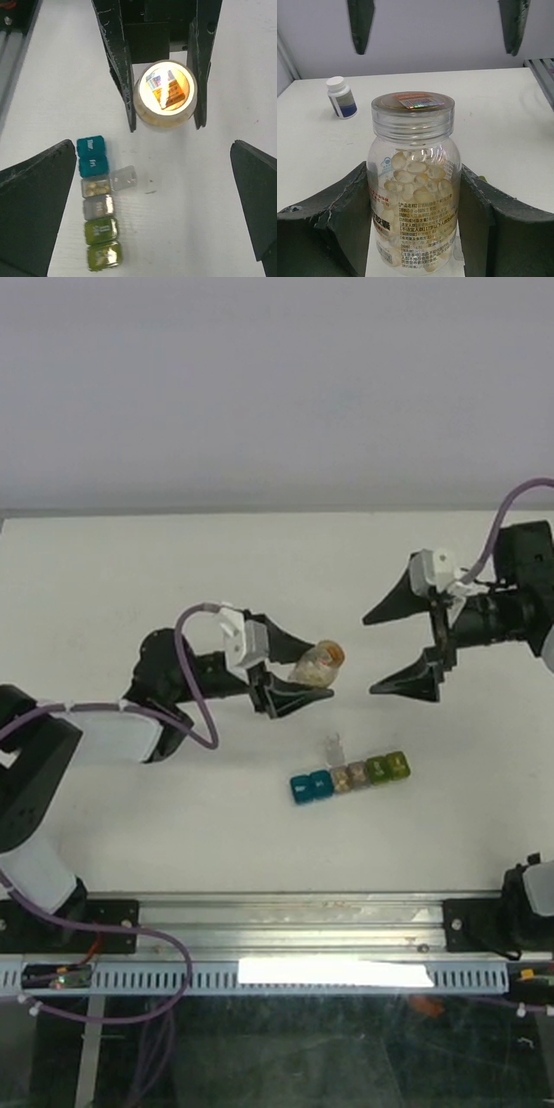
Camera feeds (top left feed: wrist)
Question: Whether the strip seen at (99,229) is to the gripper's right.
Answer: No.

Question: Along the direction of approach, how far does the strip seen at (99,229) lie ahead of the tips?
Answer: About 0.019 meters along the axis.

